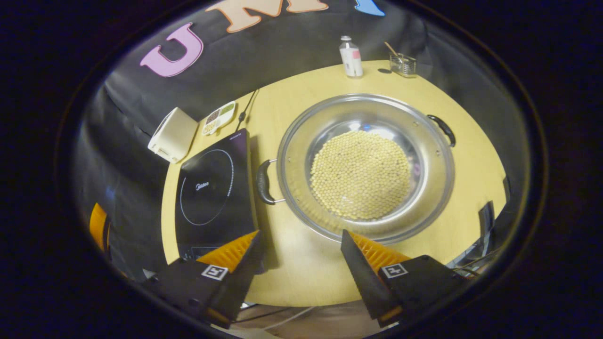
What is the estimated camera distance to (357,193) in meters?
0.240

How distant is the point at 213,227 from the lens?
238 mm

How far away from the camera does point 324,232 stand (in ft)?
0.565

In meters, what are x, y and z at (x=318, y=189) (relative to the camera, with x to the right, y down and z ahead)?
(0.029, 0.034, 0.263)

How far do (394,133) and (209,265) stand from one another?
0.341 m

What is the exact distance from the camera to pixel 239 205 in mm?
246

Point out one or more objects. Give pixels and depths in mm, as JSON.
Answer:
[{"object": "wooden table", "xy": [301, 277], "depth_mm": 203}]

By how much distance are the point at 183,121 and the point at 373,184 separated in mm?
718

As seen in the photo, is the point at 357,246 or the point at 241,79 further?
the point at 241,79

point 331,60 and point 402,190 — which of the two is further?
point 331,60

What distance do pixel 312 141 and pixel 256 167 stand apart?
14.6cm

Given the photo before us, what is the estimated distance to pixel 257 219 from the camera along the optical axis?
0.275 metres

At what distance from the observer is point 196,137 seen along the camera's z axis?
1.676ft

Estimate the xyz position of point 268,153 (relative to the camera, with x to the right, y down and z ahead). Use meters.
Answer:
(-0.078, -0.052, 0.342)

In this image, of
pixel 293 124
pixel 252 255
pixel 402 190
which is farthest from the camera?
pixel 293 124

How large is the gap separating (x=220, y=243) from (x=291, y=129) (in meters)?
0.273

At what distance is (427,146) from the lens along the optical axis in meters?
0.197

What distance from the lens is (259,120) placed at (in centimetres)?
41.4
